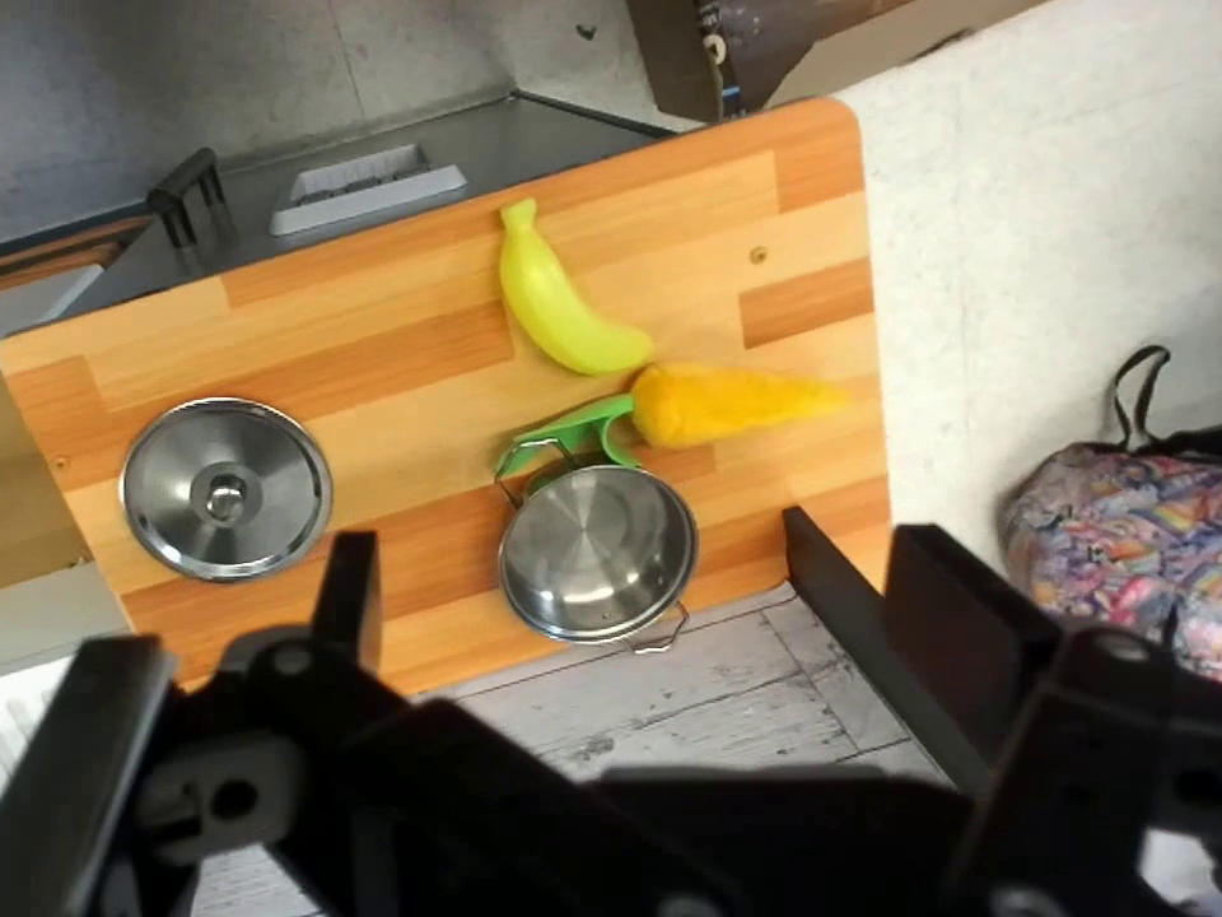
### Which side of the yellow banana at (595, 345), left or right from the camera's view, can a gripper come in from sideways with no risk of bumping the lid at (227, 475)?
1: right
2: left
1: right

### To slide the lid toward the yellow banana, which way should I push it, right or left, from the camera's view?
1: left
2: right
2: right

